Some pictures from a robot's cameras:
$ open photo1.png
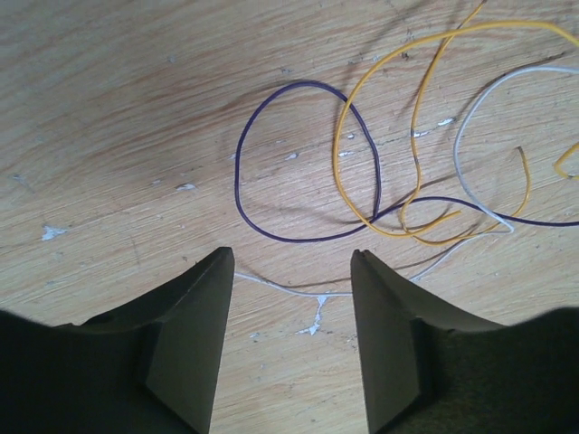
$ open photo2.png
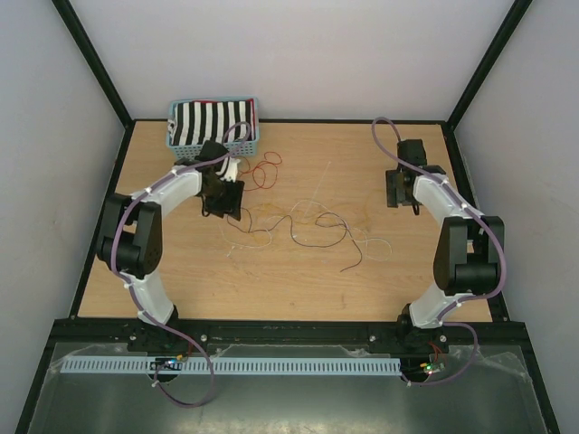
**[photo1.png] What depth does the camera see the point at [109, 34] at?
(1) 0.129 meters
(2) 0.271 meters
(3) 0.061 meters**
(1) 0.129 meters

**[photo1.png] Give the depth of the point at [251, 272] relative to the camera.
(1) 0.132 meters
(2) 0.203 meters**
(2) 0.203 meters

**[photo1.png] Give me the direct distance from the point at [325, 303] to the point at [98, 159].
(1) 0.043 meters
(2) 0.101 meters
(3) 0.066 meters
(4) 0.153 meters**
(4) 0.153 meters

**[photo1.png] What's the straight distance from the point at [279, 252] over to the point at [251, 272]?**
0.021 meters.

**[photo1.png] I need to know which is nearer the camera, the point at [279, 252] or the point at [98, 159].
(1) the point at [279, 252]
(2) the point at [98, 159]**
(2) the point at [98, 159]

